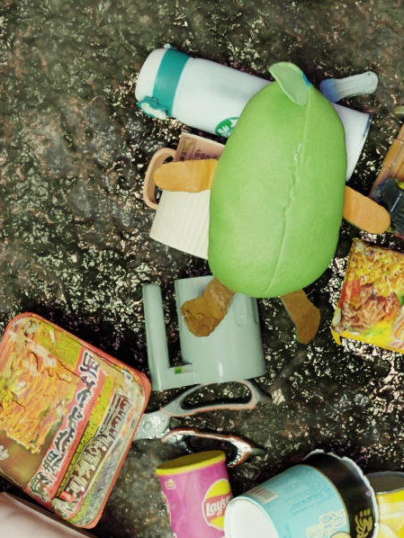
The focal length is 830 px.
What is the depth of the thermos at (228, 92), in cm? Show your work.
Edges: (145, 59), (369, 129)
True size across the line of sight ≈ 22.8 cm
Size in pixels = √((369 - 145)² + (129 - 59)²) = 235 px
Depth = focal length × true size / size in pixels = 830 × 22.8 / 235 = 80.5 cm
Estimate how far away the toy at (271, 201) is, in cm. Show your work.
Edges: (297, 66), (297, 338)
True size across the line of sight ≈ 24.6 cm
Size in pixels = 338 - 66 = 272 px
Depth = focal length × true size / size in pixels = 830 × 24.6 / 272 = 75.1 cm
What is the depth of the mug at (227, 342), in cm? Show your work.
Edges: (145, 339), (259, 324)
True size across the line of sight ≈ 11.2 cm
Size in pixels = √((259 - 145)² + (339 - 324)²) = 115 px
Depth = focal length × true size / size in pixels = 830 × 11.2 / 115 = 80.8 cm
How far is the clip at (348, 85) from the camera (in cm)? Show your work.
Edges: (319, 90), (378, 79)
True size across the line of sight ≈ 5.9 cm
Size in pixels = √((378 - 319)² + (90 - 79)²) = 60 px
Depth = focal length × true size / size in pixels = 830 × 5.9 / 60 = 81.6 cm
